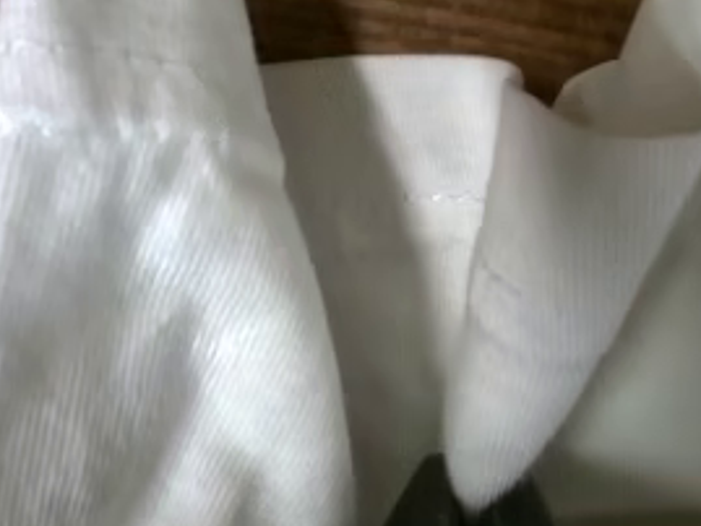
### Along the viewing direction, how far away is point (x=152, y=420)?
approx. 9.0 cm

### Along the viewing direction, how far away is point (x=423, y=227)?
approx. 9.2 cm

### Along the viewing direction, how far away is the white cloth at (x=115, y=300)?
approx. 8.6 cm

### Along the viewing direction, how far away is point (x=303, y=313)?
approx. 8.8 cm

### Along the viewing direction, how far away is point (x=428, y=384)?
approx. 9.6 cm

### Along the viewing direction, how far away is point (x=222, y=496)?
approx. 9.3 cm

